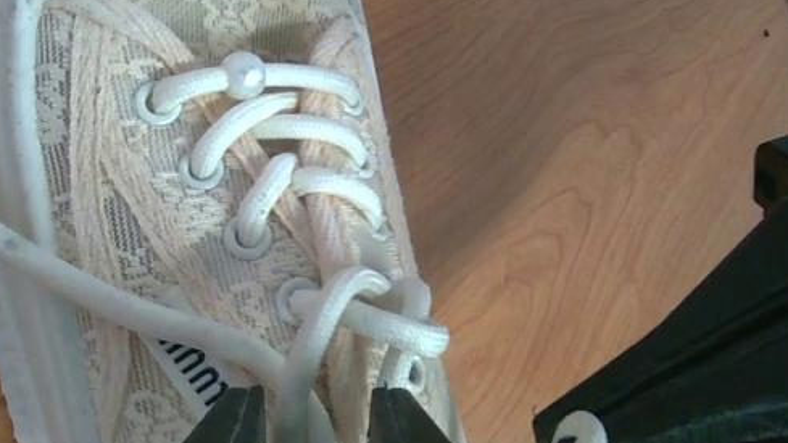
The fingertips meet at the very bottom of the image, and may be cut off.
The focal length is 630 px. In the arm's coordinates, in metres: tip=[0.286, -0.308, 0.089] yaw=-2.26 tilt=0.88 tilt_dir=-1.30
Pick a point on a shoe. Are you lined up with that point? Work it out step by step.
Shoe: at (176, 208)
Where the gripper would land if lowered vertically: (301, 424)
Offset right in the picture ≈ -0.015 m
Offset up in the picture ≈ 0.037 m
Picture right, in the arm's axes = (cos(yaw), sin(yaw)) = (cos(-2.26), sin(-2.26)) = (-0.636, -0.772)
Picture up, in the arm's axes = (-sin(yaw), cos(yaw)) = (0.772, -0.636)
Move = offset right * picture right + offset up * picture up = -0.015 * (-0.636, -0.772) + 0.037 * (0.772, -0.636) = (0.038, -0.012) m
Goal = tip + move = (0.286, -0.308) + (0.038, -0.012) = (0.324, -0.320) m
Length of the move = sqrt(0.038^2 + (-0.012)^2) = 0.040 m
Lined up (within 0.02 m)? 0.040 >= 0.02, so no
